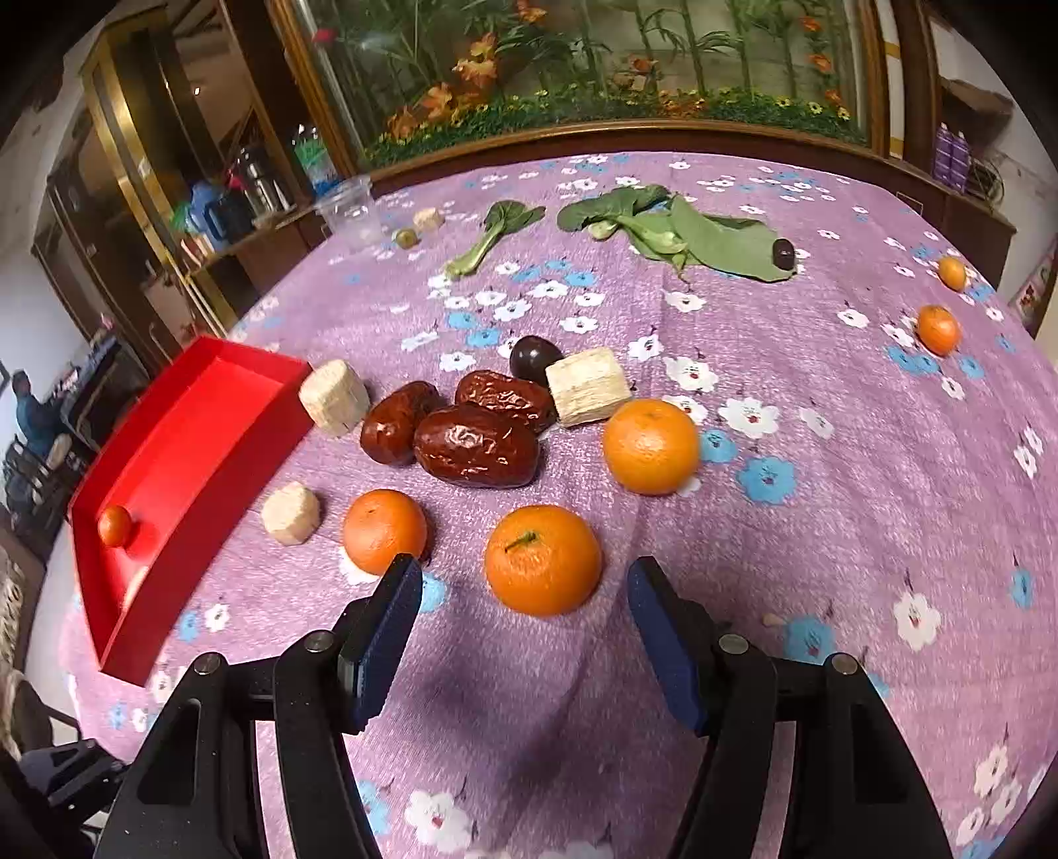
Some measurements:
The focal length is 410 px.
(1) Estimate depth: the orange at pixel 541,553. In centimeters, please. Digits only.
Solution: 11.4
(2) How much is the distance from the orange at pixel 541,553 to the red tray at pixel 222,419 in centimeters? Digits only.
Solution: 28.6
(3) To pick up the orange at pixel 541,553, how wide is it across in centimeters? Digits only.
Solution: 3.5
